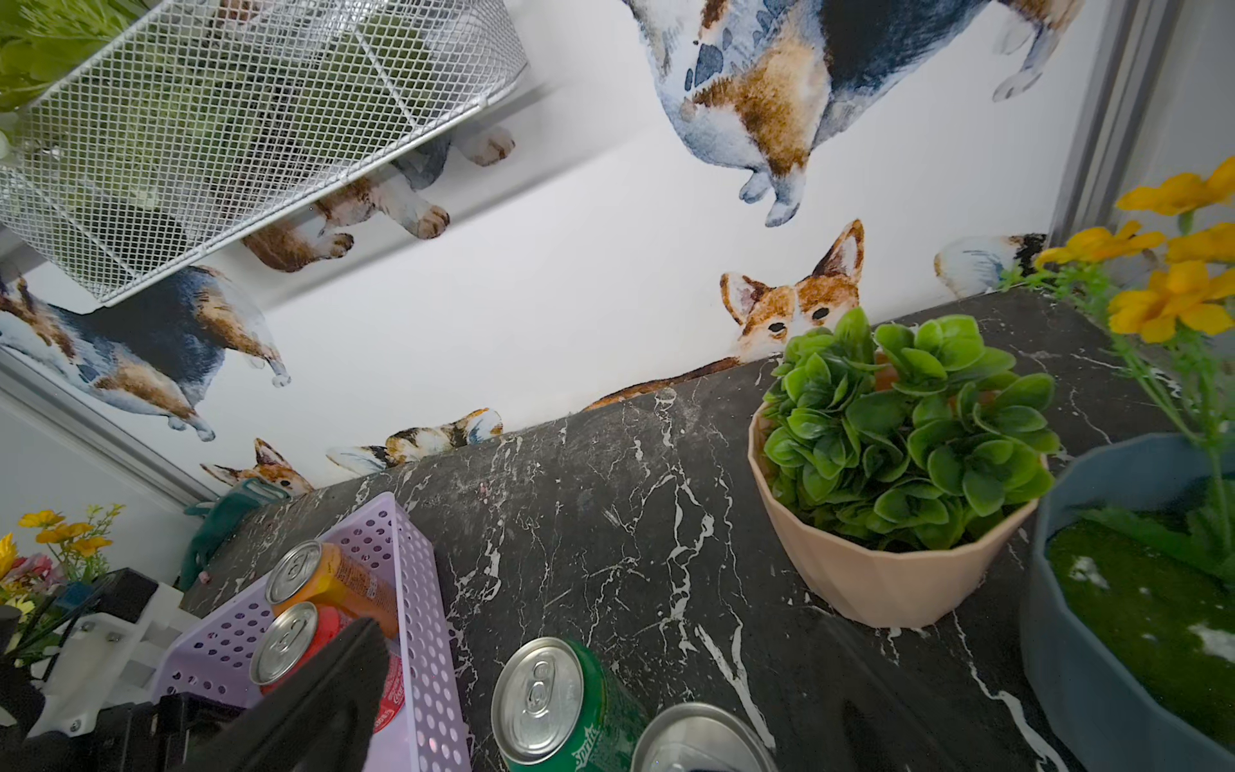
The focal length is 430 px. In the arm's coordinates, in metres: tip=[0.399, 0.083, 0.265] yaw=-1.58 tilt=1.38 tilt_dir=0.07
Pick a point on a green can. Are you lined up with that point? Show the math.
Green can: at (568, 709)
Spot straight below the gripper: below the picture
Error right in the picture ~ -0.075 m
Error up in the picture ~ 0.037 m
Picture right, in the arm's axes = (cos(yaw), sin(yaw)) = (cos(-1.58), sin(-1.58)) = (-0.009, -1.000)
Picture up, in the arm's axes = (-sin(yaw), cos(yaw)) = (1.000, -0.009)
Move = error right * picture right + error up * picture up = -0.075 * (-0.009, -1.000) + 0.037 * (1.000, -0.009) = (0.038, 0.075) m
Goal = tip + move = (0.399, 0.083) + (0.038, 0.075) = (0.437, 0.158) m
Length of the move = sqrt(0.038**2 + 0.075**2) = 0.084 m
Lined up (within 0.02 m)? 0.084 >= 0.02, so no
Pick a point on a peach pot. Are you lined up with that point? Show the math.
Peach pot: at (883, 576)
Spot straight below the gripper: below the picture
Error right in the picture ~ 0.092 m
Error up in the picture ~ 0.073 m
Picture right, in the arm's axes = (cos(yaw), sin(yaw)) = (cos(-1.58), sin(-1.58)) = (-0.009, -1.000)
Picture up, in the arm's axes = (-sin(yaw), cos(yaw)) = (1.000, -0.009)
Move = error right * picture right + error up * picture up = 0.092 * (-0.009, -1.000) + 0.073 * (1.000, -0.009) = (0.072, -0.093) m
Goal = tip + move = (0.399, 0.083) + (0.072, -0.093) = (0.471, -0.010) m
Length of the move = sqrt(0.072**2 + (-0.093)**2) = 0.118 m
Lined up (within 0.02 m)? 0.118 >= 0.02, so no
